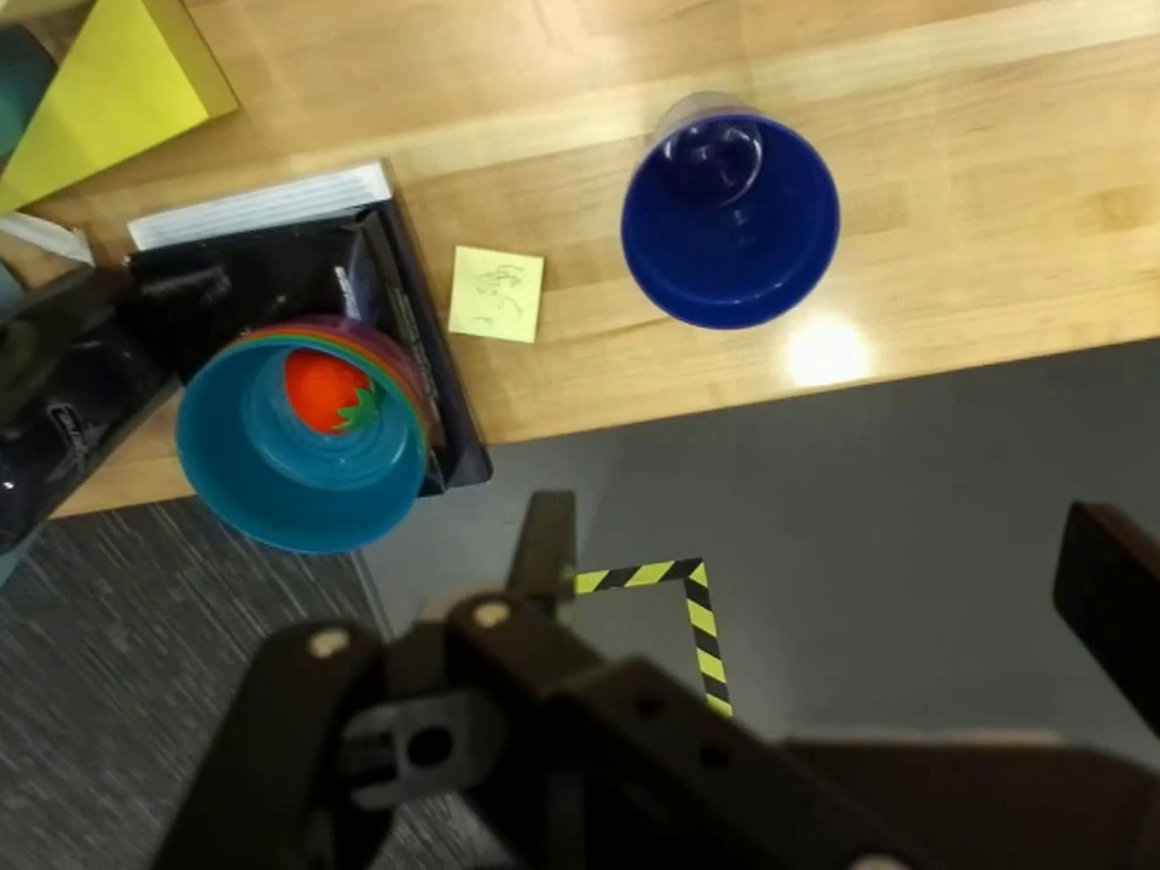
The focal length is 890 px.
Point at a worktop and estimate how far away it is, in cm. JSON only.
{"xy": [1036, 168], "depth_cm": 49.6}
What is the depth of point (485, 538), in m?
1.79
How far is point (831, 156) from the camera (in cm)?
49.3
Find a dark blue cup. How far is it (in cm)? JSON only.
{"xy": [731, 221], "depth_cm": 47.4}
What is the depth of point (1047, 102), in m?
0.48
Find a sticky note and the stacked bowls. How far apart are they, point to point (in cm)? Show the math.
Sticky note: at (496, 294), depth: about 51.8 cm
Stacked bowls: at (302, 506), depth: about 48.0 cm
Gap across the image: about 15.6 cm
Depth gap = 51.8 - 48.0 = 3.8 cm
Total distance = sqrt(gap across the image^2 + depth gap^2) = sqrt(15.6^2 + 3.8^2) = 16.1 cm
